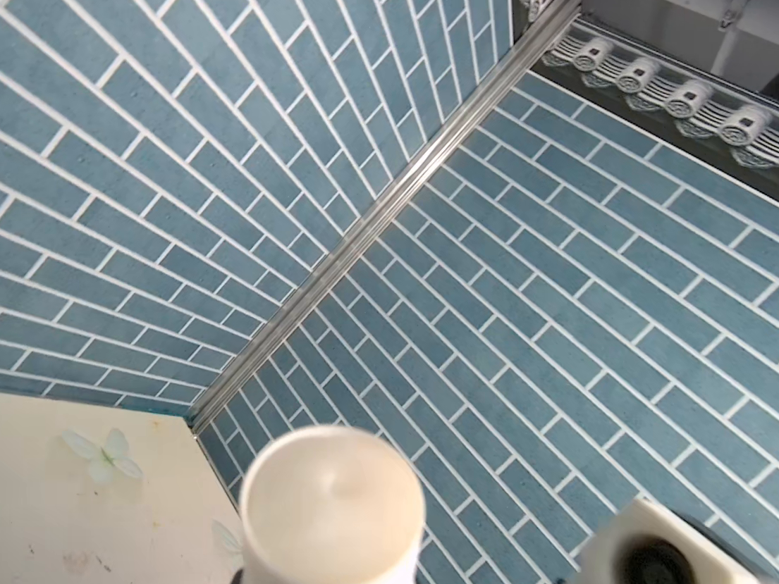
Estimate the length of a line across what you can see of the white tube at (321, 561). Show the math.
Real span: about 2.0 cm
Opposite edges: (244, 561), (416, 561)
Apparent span = 416 - 244 = 172 px
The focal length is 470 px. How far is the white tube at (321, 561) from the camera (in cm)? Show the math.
Distance = focal length * real span / apparent span = 470 * 2.0 / 172 = 5.5 cm
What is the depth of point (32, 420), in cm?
57.1
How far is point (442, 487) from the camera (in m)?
0.698
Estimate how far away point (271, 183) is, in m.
0.655
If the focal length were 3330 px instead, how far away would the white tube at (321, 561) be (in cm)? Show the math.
Distance = focal length * real span / apparent span = 3330 * 2.0 / 172 = 38.7 cm
